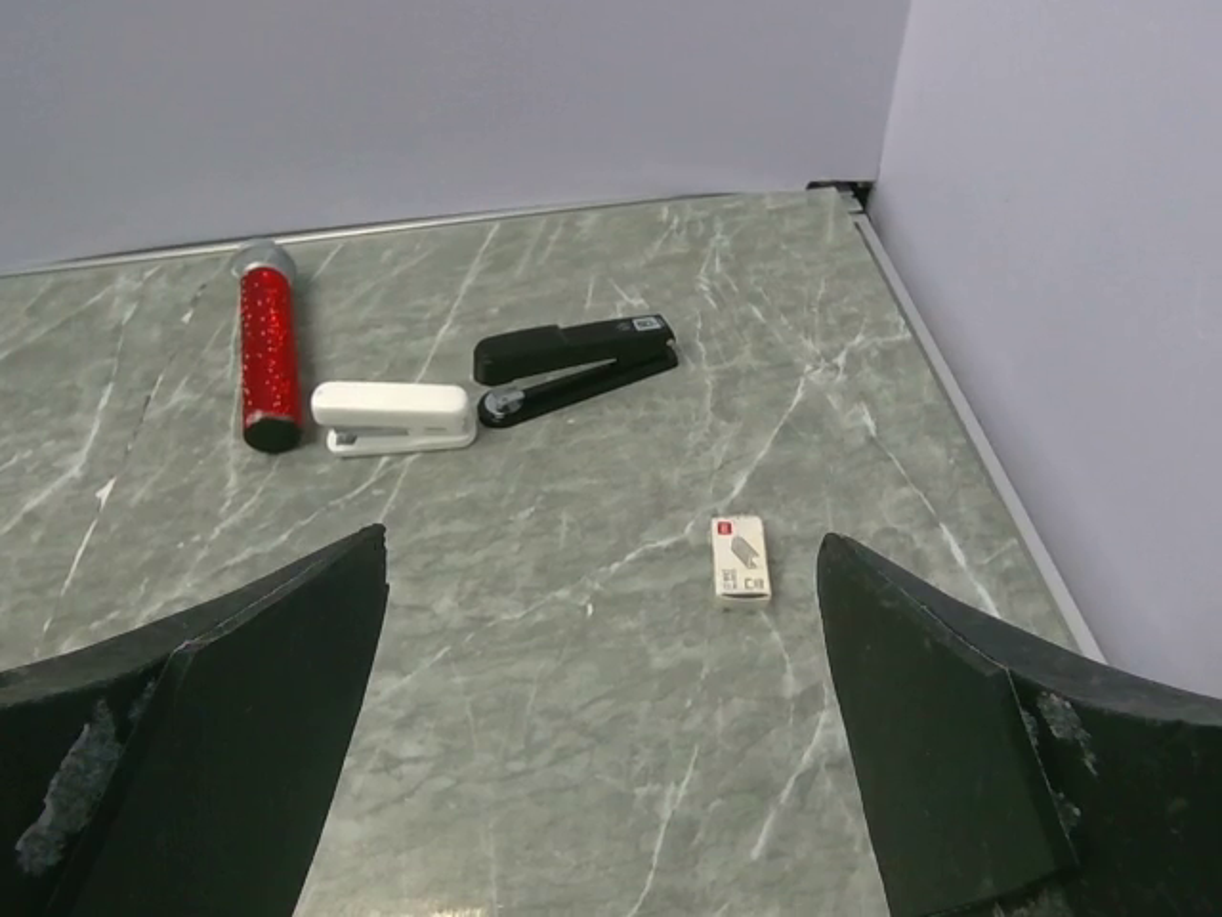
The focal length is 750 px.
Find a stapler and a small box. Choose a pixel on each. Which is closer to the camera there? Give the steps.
Stapler: at (631, 348), depth: about 54.6 cm
Small box: at (739, 554), depth: about 44.1 cm
Comparison: 44.1 < 54.6
Closer to the camera: small box
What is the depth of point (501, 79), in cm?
65.0
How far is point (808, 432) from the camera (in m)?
0.520
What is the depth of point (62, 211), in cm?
71.9
